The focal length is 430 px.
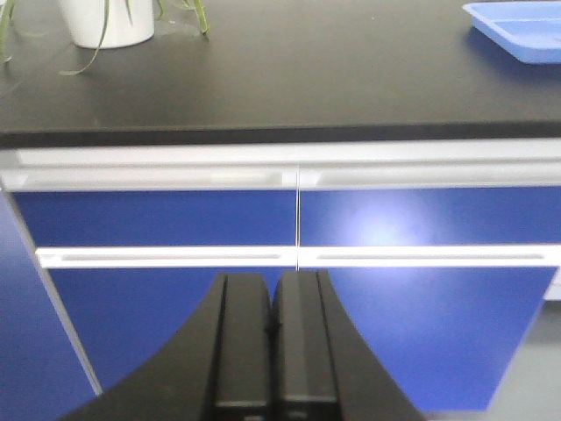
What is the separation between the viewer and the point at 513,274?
624 millimetres

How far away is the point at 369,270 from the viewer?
625mm

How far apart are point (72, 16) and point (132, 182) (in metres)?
0.341

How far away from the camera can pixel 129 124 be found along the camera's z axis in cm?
49.5

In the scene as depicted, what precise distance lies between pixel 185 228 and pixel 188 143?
5.52 inches

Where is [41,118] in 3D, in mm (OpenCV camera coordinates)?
(-270, -87, 516)

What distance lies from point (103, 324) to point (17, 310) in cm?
12.8

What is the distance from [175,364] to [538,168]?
55.5 centimetres

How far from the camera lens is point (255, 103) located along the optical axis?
53.0 centimetres

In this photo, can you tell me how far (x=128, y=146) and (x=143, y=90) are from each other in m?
0.110

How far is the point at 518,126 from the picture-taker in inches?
18.60

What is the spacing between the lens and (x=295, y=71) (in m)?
0.612

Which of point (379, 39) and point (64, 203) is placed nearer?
point (64, 203)

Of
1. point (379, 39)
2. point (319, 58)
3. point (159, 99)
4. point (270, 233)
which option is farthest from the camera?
point (379, 39)

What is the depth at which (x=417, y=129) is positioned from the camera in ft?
1.559

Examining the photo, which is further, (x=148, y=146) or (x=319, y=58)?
(x=319, y=58)

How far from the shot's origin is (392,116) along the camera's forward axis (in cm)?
48.9

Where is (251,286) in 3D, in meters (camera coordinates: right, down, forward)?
(-0.005, 0.024, 0.109)

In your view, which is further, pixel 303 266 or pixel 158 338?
pixel 158 338

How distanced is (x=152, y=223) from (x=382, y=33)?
49.5cm

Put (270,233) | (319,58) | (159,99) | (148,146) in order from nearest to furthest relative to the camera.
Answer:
(148,146)
(159,99)
(270,233)
(319,58)

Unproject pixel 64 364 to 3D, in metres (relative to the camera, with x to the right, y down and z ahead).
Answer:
(-0.351, 0.294, 0.747)

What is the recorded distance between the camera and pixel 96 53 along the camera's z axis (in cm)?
68.4
